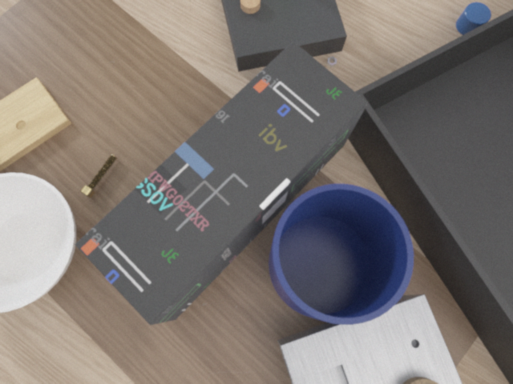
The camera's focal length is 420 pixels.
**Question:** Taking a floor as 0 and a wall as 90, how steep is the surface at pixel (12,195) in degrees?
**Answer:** 52 degrees

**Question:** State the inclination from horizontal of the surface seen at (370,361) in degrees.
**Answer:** 0 degrees

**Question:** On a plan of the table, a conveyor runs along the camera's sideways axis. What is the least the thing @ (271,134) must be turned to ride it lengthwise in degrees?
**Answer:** 46 degrees

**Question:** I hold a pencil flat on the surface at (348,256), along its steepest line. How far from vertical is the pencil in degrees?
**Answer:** 90 degrees

